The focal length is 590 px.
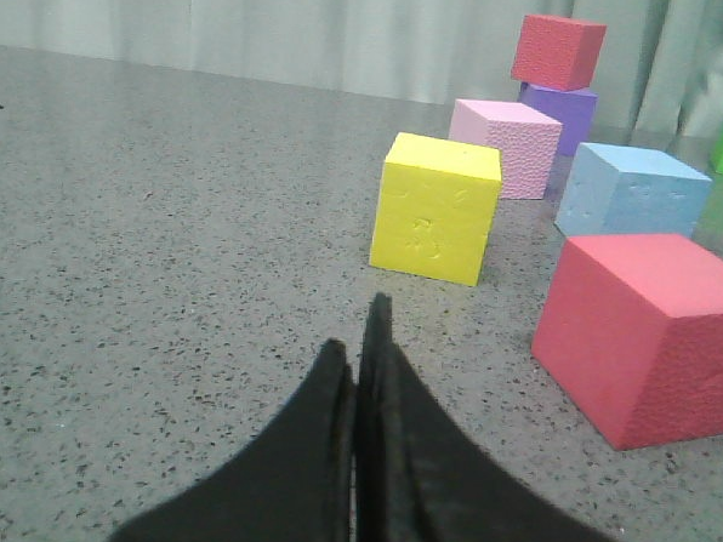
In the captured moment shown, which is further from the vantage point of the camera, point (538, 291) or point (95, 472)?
point (538, 291)

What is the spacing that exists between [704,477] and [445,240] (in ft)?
0.501

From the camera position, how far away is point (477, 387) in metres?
0.245

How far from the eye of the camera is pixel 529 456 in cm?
21.5

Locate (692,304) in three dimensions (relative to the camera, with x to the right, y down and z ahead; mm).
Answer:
(113, 11, 204)

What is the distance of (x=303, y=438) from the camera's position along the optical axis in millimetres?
83

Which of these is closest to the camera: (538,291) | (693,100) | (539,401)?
(539,401)

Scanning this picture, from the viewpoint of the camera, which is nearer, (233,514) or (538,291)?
(233,514)

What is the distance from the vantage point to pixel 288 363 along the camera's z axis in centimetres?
24.4

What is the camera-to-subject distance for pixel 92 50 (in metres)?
0.708

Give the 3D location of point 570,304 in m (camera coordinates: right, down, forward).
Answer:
(0.085, 0.014, 0.242)

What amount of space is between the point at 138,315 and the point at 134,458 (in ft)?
0.270

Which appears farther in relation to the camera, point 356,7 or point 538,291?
point 356,7

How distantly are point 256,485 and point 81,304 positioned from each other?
0.223 metres

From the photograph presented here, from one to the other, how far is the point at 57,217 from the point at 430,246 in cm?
20.6

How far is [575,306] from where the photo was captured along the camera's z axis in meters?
0.239

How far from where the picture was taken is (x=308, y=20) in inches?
26.97

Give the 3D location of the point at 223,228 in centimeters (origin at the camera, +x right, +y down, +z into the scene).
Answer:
(-8.0, -2.5, 34.7)

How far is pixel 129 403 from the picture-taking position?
0.214m

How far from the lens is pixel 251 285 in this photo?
0.294 meters

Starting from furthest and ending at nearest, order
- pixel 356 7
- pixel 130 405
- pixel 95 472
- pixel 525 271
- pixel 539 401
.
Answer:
pixel 356 7
pixel 525 271
pixel 539 401
pixel 130 405
pixel 95 472

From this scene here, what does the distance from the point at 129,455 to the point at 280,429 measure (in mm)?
130

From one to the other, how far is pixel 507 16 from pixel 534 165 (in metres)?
0.320
